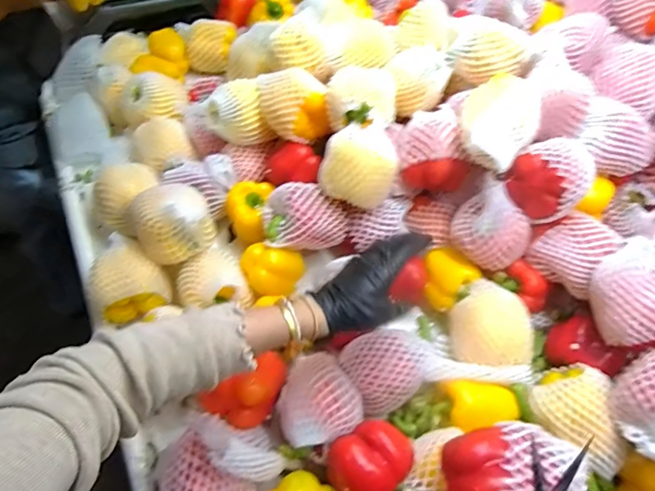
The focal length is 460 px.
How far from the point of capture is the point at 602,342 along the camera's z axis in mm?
563

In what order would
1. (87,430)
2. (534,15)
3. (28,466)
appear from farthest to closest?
(534,15) → (87,430) → (28,466)

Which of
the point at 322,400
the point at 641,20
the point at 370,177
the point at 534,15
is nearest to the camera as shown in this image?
the point at 322,400

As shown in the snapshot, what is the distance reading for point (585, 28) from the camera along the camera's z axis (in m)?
0.606

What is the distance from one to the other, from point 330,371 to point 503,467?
19.8 cm

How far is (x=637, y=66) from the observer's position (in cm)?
61.4

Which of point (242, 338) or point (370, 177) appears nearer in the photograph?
point (242, 338)

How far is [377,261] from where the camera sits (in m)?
0.470

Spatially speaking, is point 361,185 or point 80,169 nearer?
point 361,185

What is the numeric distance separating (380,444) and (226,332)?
0.200m

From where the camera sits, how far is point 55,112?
79.6 cm

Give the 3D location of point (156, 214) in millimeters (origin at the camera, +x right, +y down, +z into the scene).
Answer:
(-213, -38, 563)

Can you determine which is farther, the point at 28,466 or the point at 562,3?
the point at 562,3

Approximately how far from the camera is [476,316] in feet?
1.842

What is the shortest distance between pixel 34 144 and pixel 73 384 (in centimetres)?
69.4

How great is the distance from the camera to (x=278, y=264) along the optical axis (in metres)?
0.621

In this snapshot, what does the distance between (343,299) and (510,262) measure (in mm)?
282

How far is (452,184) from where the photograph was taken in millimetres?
652

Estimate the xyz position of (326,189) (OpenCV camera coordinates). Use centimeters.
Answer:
(-0.1, -7.4, 60.6)

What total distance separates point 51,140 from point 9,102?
0.105 metres

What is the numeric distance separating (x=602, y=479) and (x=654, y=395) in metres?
0.115

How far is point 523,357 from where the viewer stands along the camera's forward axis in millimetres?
556

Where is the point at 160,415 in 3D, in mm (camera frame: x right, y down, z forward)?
(-209, 214, 567)
